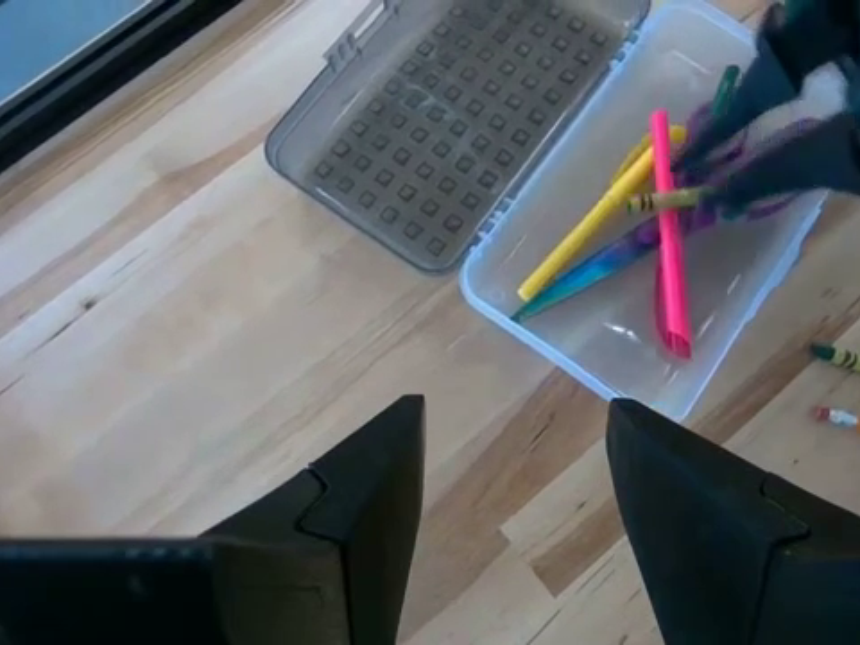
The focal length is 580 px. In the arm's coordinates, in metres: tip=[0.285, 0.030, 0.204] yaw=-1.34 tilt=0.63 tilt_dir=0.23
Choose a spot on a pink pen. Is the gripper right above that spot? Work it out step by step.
Pink pen: at (669, 251)
Where the gripper would land: (494, 473)
Gap right in the image ≈ 0.095 m
Gap up in the image ≈ 0.115 m
Image right, in the arm's axes = (cos(yaw), sin(yaw)) = (cos(-1.34), sin(-1.34)) = (0.229, -0.973)
Image up, in the arm's axes = (-sin(yaw), cos(yaw)) = (0.973, 0.229)
Move = gap right × image right + gap up × image up = 0.095 × (0.229, -0.973) + 0.115 × (0.973, 0.229) = (0.134, -0.066) m
Target = tip + move = (0.285, 0.030) + (0.134, -0.066) = (0.419, -0.036) m
Length of the move = √(0.134² + (-0.066)²) = 0.149 m
Lined up (within 0.02 m)? 0.149 ≥ 0.02, so no
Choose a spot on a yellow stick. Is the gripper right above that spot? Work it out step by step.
Yellow stick: at (586, 226)
Where the gripper would land: (494, 473)
Gap right in the image ≈ 0.051 m
Gap up in the image ≈ 0.130 m
Image right, in the arm's axes = (cos(yaw), sin(yaw)) = (cos(-1.34), sin(-1.34)) = (0.229, -0.973)
Image up, in the arm's axes = (-sin(yaw), cos(yaw)) = (0.973, 0.229)
Move = gap right × image right + gap up × image up = 0.051 × (0.229, -0.973) + 0.130 × (0.973, 0.229) = (0.138, -0.020) m
Target = tip + move = (0.285, 0.030) + (0.138, -0.020) = (0.423, 0.010) m
Length of the move = √(0.138² + (-0.020)²) = 0.139 m
Lined up (within 0.02 m)? 0.139 ≥ 0.02, so no
